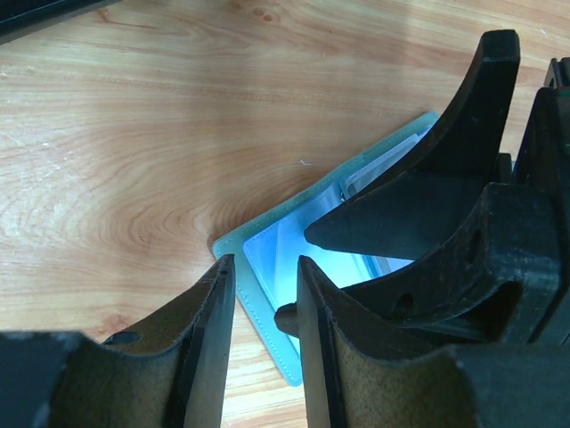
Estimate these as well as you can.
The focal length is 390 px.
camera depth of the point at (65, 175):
6.4 in
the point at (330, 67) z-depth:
8.2 in
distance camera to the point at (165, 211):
7.2 in
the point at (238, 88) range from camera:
7.4 in
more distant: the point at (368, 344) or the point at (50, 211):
the point at (50, 211)
